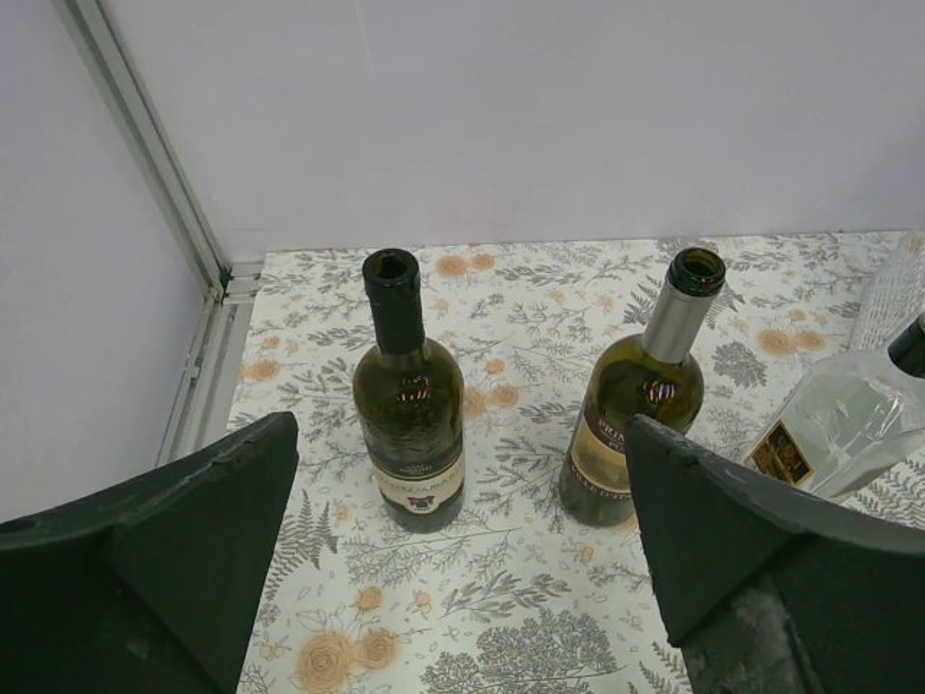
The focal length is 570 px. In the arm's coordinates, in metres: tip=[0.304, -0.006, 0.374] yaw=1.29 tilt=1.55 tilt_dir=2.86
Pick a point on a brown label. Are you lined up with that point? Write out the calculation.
Brown label: pixel (596, 454)
Where the gripper would land, going straight down: (462, 674)
Error right in the picture ~ 0.097 m
Error up in the picture ~ 0.123 m
Picture right, in the arm's axes = (cos(yaw), sin(yaw)) = (cos(1.29), sin(1.29)) = (0.277, 0.961)
Picture up, in the arm's axes = (-sin(yaw), cos(yaw)) = (-0.961, 0.277)
Move = error right * picture right + error up * picture up = 0.097 * (0.277, 0.961) + 0.123 * (-0.961, 0.277) = (-0.091, 0.127) m
New position = tip + move = (0.304, -0.006) + (-0.091, 0.127) = (0.213, 0.121) m
Length of the move = sqrt((-0.091)**2 + 0.127**2) = 0.156 m
Lined up (within 0.02 m)? 0.156 >= 0.02, so no
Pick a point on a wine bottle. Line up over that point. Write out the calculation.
Wine bottle: pixel (853, 418)
Where the gripper would land, going straight down: (462, 674)
Error right in the picture ~ 0.248 m
Error up in the picture ~ 0.114 m
Picture right, in the arm's axes = (cos(yaw), sin(yaw)) = (cos(1.29), sin(1.29)) = (0.277, 0.961)
Picture up, in the arm's axes = (-sin(yaw), cos(yaw)) = (-0.961, 0.277)
Move = error right * picture right + error up * picture up = 0.248 * (0.277, 0.961) + 0.114 * (-0.961, 0.277) = (-0.041, 0.270) m
New position = tip + move = (0.304, -0.006) + (-0.041, 0.270) = (0.263, 0.264) m
Length of the move = sqrt((-0.041)**2 + 0.270**2) = 0.273 m
Lined up already (within 0.02 m)? 0.273 >= 0.02, so no
